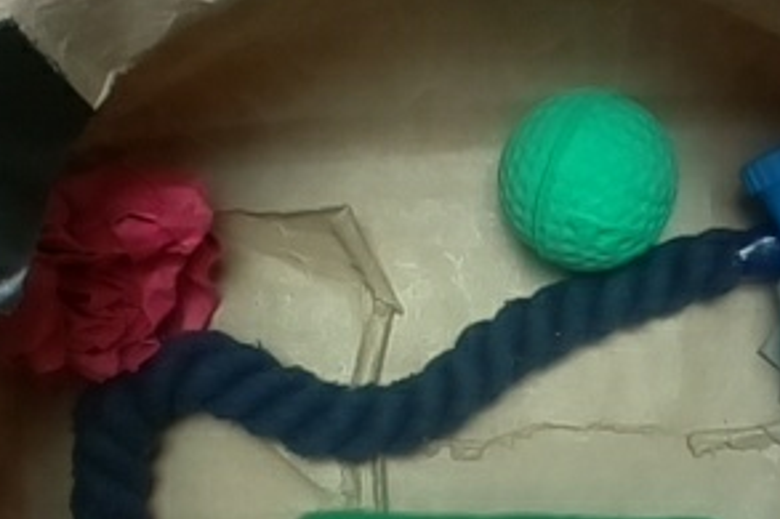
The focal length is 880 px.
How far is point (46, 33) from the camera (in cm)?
12.6
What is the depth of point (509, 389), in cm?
21.8
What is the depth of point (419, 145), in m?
0.217
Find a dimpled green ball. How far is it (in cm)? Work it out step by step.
Location: (592, 163)
Opposite edges: (588, 91), (588, 270)
Size in pixels = 270 - 91 = 179 px
Actual size ≈ 3.9 cm
Depth = focal length · actual size / size in pixels = 880 · 3.9 / 179 = 19.2 cm
